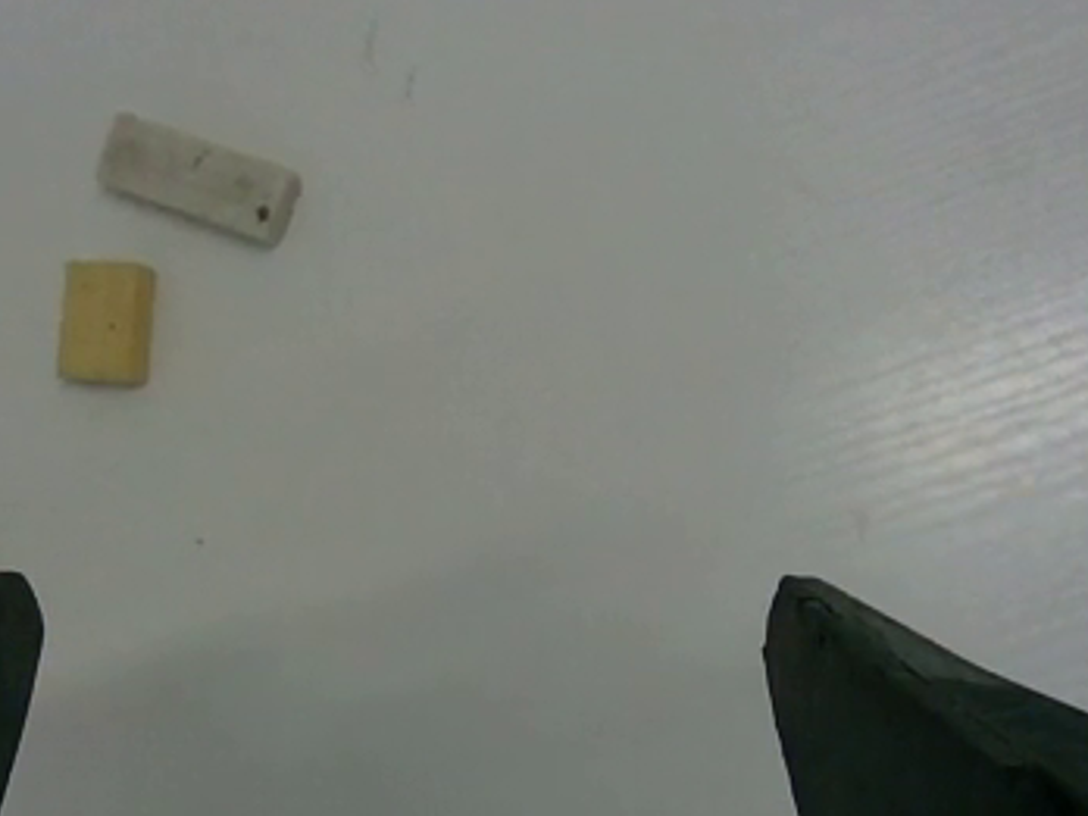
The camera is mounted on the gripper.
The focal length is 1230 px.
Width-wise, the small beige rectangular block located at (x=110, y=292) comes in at 2.4cm.
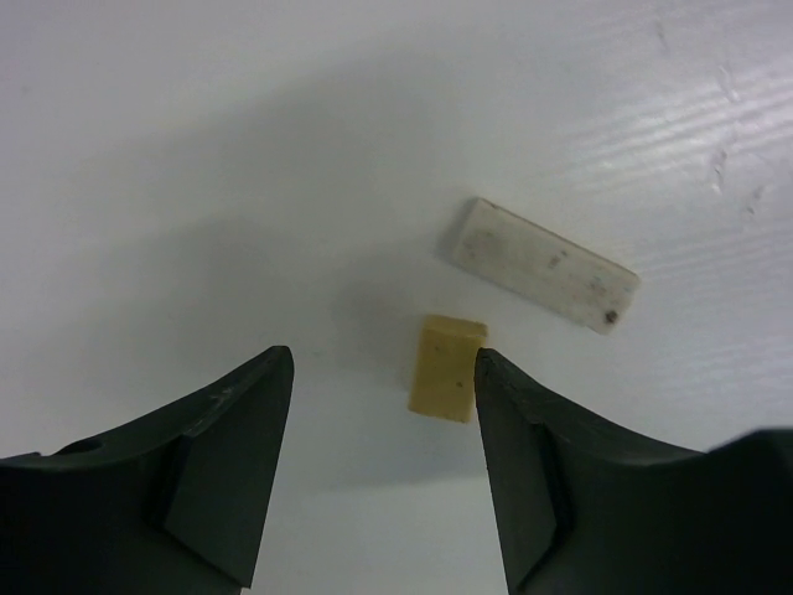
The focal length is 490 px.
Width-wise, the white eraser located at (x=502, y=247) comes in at 2.0cm.
